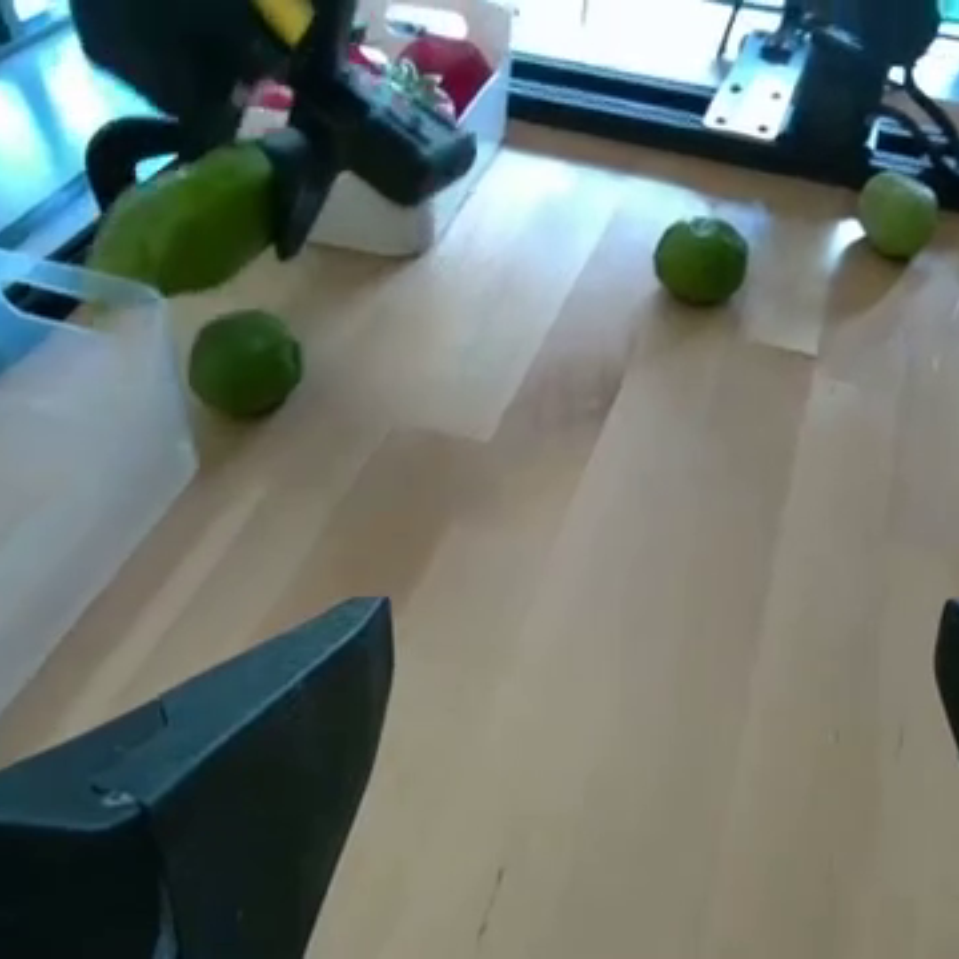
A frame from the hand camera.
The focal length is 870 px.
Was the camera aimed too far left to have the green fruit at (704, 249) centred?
yes
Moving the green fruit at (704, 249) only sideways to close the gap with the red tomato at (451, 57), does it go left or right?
left
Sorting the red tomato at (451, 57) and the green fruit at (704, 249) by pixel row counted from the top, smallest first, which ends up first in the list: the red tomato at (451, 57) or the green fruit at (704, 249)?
the red tomato
